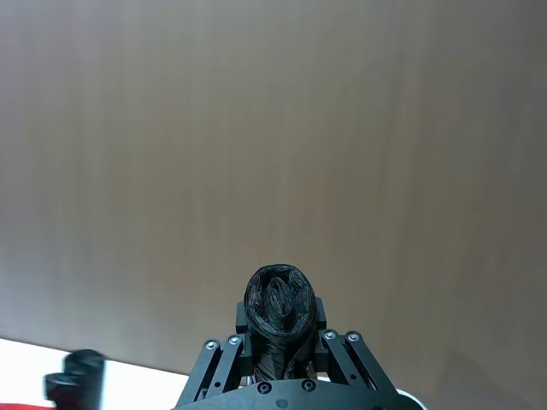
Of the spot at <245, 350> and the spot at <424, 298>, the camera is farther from the spot at <424, 298>.
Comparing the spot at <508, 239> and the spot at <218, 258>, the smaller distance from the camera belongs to the spot at <508, 239>.
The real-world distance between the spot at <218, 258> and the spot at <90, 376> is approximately 201 millimetres.
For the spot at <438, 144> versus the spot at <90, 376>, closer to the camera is the spot at <90, 376>.
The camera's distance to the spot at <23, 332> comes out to 572 millimetres.
